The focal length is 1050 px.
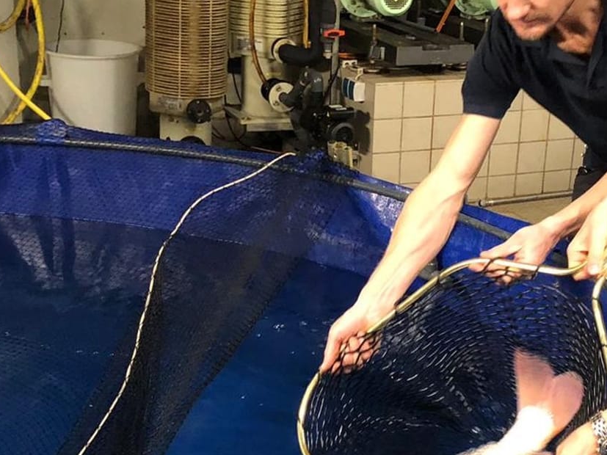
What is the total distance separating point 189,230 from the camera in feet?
10.1

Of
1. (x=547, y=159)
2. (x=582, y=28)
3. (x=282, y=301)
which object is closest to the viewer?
(x=582, y=28)

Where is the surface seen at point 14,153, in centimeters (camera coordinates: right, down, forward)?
(-88, -22, 327)

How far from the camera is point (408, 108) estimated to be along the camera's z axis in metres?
3.86

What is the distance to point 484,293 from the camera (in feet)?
6.51

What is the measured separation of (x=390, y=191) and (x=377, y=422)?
0.92 meters

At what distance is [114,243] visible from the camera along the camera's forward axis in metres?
3.19

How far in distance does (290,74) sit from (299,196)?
1383 mm

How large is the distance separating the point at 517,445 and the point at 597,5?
30.3 inches

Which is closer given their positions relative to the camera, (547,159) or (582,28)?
(582,28)

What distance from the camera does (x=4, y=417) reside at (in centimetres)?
226

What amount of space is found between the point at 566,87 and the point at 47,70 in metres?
2.87

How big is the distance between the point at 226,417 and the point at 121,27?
9.57 feet

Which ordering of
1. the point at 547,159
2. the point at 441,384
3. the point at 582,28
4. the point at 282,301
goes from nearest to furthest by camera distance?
the point at 582,28, the point at 441,384, the point at 282,301, the point at 547,159

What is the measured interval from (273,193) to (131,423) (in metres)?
1.11

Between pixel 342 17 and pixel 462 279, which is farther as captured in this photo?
pixel 342 17

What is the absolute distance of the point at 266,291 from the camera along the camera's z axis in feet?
8.83

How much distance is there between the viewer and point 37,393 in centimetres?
235

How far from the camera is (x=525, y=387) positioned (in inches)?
74.0

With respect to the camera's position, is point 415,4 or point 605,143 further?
point 415,4

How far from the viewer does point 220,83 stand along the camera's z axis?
4.17 metres

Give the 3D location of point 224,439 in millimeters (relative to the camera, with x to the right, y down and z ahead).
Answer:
(-168, 452, 2222)

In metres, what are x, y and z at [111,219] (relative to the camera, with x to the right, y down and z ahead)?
(-0.59, -0.02, 3.30)
